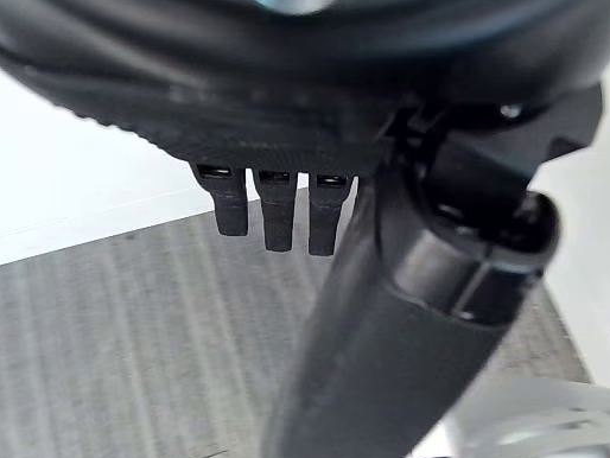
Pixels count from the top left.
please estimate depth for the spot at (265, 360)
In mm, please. 649
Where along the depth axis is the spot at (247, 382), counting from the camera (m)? 0.637
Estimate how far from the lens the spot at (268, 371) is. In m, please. 0.642
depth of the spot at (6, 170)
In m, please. 0.551
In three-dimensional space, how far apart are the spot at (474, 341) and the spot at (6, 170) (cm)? 67.1
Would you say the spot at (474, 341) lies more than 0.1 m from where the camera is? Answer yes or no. No
